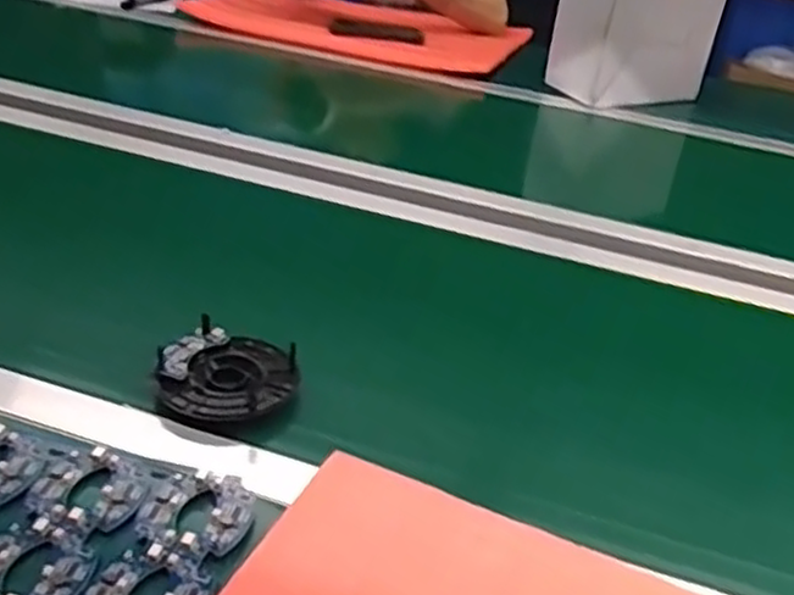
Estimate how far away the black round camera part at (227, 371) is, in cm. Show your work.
Endpoints: (154, 371), (299, 370)
True size ≈ 10.7 cm
Size in pixels = √((299 − 154)² + (371 − 370)²) = 145 px
Focal length ≈ 860 px
Depth = focal length × true size ÷ size in pixels = 860 × 10.7 ÷ 145 = 63.5 cm
